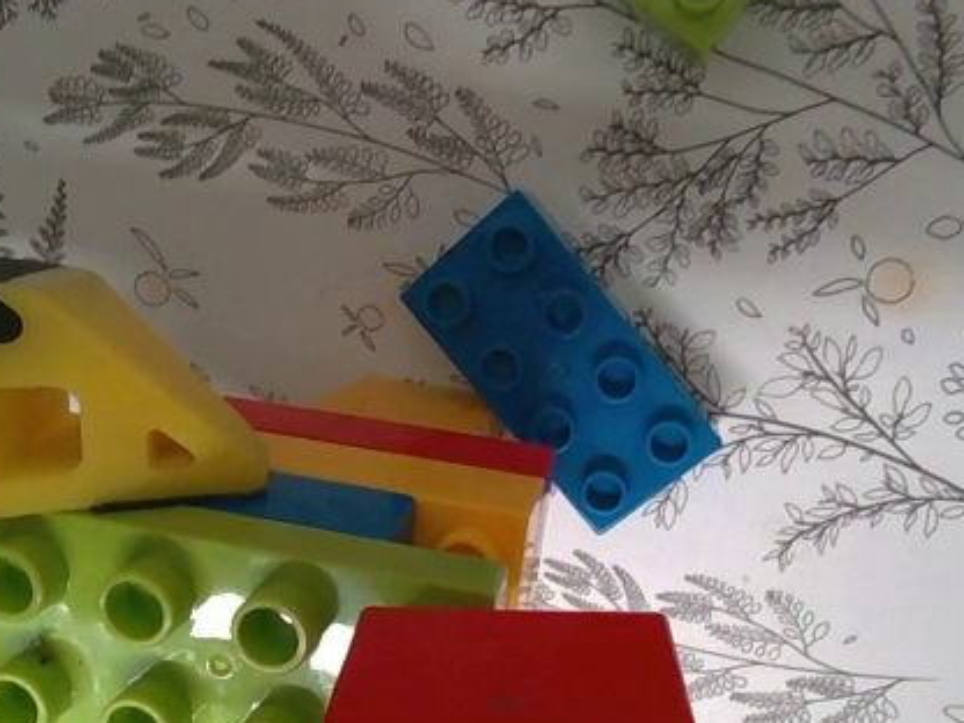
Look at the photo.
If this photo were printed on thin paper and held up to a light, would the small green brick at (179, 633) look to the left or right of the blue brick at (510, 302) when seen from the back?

right

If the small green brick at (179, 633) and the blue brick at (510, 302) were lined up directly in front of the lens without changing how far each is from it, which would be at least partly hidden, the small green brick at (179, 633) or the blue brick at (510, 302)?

the blue brick

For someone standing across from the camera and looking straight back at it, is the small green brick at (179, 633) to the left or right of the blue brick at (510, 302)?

right

